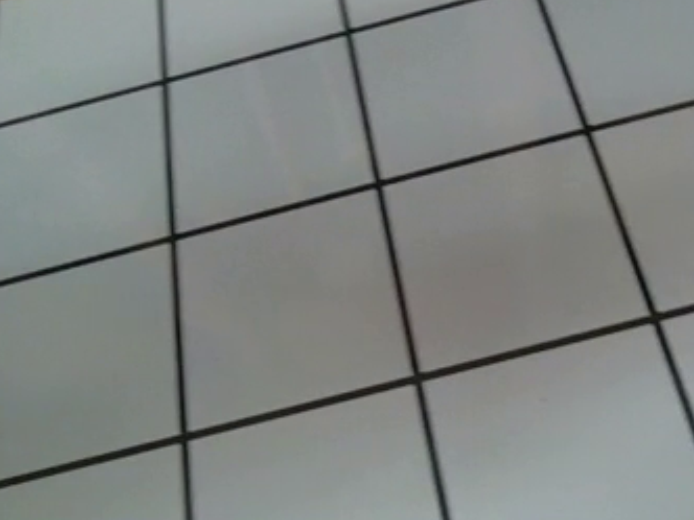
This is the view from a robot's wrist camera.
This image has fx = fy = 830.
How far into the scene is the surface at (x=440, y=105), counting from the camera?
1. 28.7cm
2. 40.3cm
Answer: 2. 40.3cm
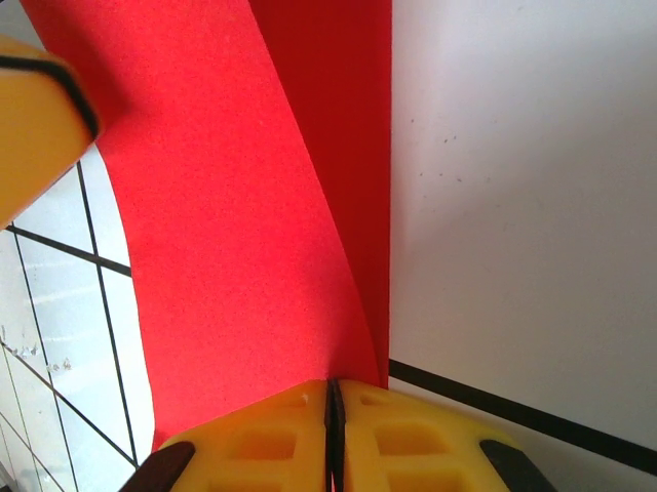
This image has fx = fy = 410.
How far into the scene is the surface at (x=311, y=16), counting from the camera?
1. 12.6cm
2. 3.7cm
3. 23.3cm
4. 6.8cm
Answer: 4. 6.8cm
